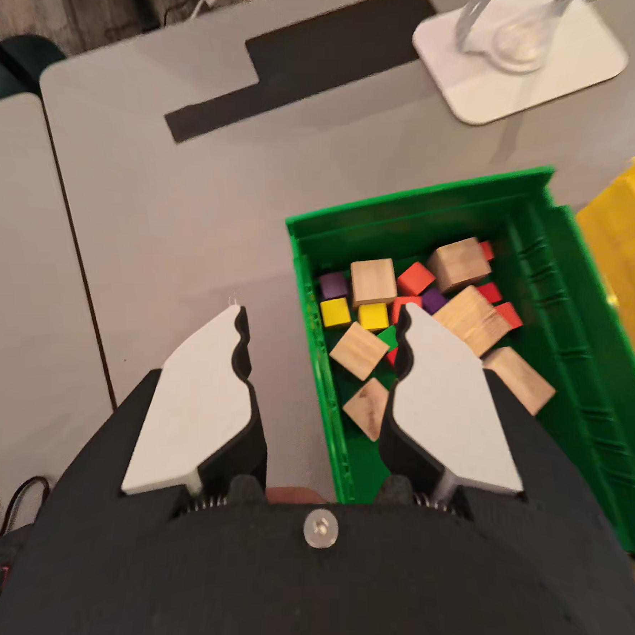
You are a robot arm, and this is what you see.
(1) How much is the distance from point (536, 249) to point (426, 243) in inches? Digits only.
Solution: 3.6
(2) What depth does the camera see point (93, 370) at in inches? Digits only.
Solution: 12.4
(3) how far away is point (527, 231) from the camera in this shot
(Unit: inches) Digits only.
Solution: 9.9
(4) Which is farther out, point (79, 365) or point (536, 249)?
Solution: point (79, 365)
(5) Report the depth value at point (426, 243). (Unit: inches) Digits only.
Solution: 11.5
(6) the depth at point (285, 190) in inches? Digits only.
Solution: 13.7
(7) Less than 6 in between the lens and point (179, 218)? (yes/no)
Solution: no
